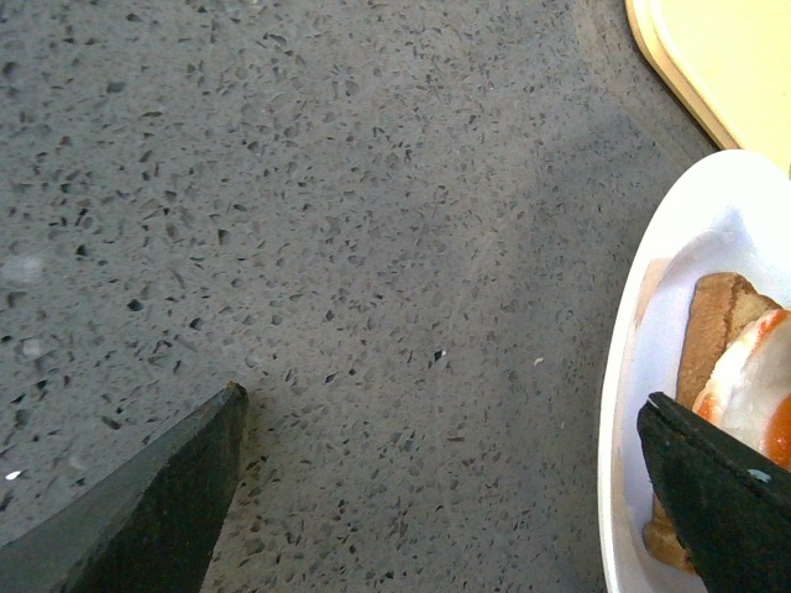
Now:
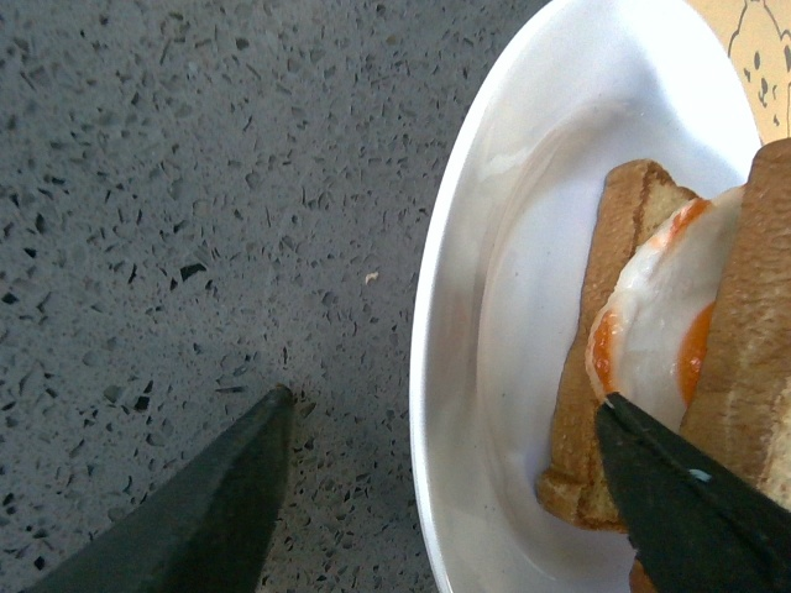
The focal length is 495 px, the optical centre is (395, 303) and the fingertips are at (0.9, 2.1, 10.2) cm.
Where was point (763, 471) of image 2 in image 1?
out of view
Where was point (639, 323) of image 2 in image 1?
[733, 405]
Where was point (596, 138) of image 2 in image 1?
[696, 255]
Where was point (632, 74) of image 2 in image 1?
[731, 211]
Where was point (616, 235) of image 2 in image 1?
[708, 332]
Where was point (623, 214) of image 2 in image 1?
[714, 315]
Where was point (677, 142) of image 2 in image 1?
[759, 260]
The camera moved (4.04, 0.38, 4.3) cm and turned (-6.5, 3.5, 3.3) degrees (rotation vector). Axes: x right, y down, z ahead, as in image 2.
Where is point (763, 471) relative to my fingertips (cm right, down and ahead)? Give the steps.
Same point in image 1: out of view, so can't triangulate
Estimated depth ~ 10.4 cm
Right of the camera = (x - centre x) * depth / focal length = (763 - 395) * 10.4 / 495 = 7.7 cm
Down from the camera = (y - centre y) * depth / focal length = (471 - 303) * 10.4 / 495 = 3.5 cm
Offset = (right, down, depth) - fingertips = (7.7, 3.5, 10.4) - (0.9, 2.1, 10.2) = (6.8, 1.4, 0.2) cm
Would the fingertips close on that exact spot? no
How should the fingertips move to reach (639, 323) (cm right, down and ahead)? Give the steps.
Same point in image 1: (733, 405)
Lens distortion: too large to triangulate
Estimated depth ~ 13.6 cm
Right of the camera = (x - centre x) * depth / focal length = (639 - 395) * 13.6 / 495 = 6.7 cm
Down from the camera = (y - centre y) * depth / focal length = (323 - 303) * 13.6 / 495 = 0.5 cm
Offset = (right, down, depth) - fingertips = (6.7, 0.5, 13.6) - (0.9, 2.1, 10.2) = (5.8, -1.6, 3.4) cm
Would the fingertips close on that exact spot? no
